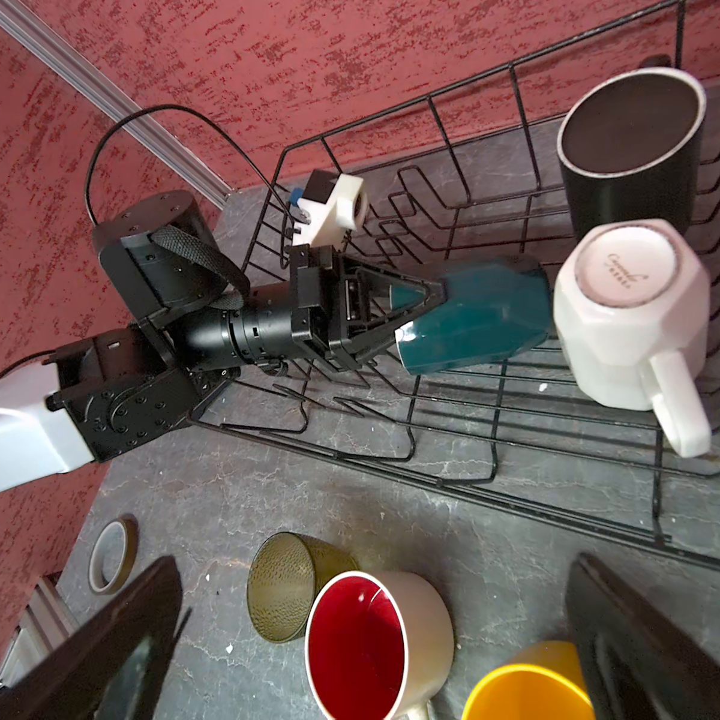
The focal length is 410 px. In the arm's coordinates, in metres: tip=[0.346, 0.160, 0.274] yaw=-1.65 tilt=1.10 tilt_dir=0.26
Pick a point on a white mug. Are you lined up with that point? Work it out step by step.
White mug: pixel (632, 312)
Spot straight below the gripper: (569, 592)
Error right in the picture ~ 0.081 m
Error up in the picture ~ 0.110 m
Picture right, in the arm's axes = (cos(yaw), sin(yaw)) = (cos(-1.65), sin(-1.65)) = (-0.079, -0.997)
Picture up, in the arm's axes = (-sin(yaw), cos(yaw)) = (0.997, -0.079)
Move = error right * picture right + error up * picture up = 0.081 * (-0.079, -0.997) + 0.110 * (0.997, -0.079) = (0.103, -0.089) m
New position = tip + move = (0.346, 0.160) + (0.103, -0.089) = (0.449, 0.071) m
Distance to move = sqrt(0.103**2 + (-0.089)**2) = 0.136 m
Lined up (within 0.02 m)? 0.136 >= 0.02, so no
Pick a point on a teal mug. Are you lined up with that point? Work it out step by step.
Teal mug: pixel (479, 318)
Spot straight below the gripper: (569, 592)
Error right in the picture ~ -0.003 m
Error up in the picture ~ 0.159 m
Picture right, in the arm's axes = (cos(yaw), sin(yaw)) = (cos(-1.65), sin(-1.65)) = (-0.079, -0.997)
Picture up, in the arm's axes = (-sin(yaw), cos(yaw)) = (0.997, -0.079)
Move = error right * picture right + error up * picture up = -0.003 * (-0.079, -0.997) + 0.159 * (0.997, -0.079) = (0.159, -0.010) m
New position = tip + move = (0.346, 0.160) + (0.159, -0.010) = (0.505, 0.150) m
Distance to move = sqrt(0.159**2 + (-0.010)**2) = 0.159 m
Lined up (within 0.02 m)? 0.159 >= 0.02, so no
